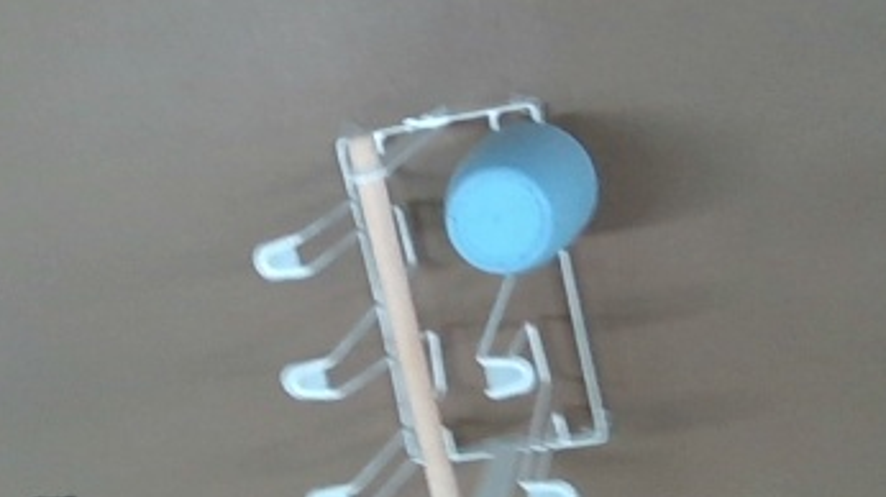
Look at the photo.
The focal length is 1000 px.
Operator: Give me the width of the light-blue cup, please. [centimeters] Digits only.
Robot: 7
Operator: The light-blue cup — depth in centimeters? Digits only.
Robot: 48
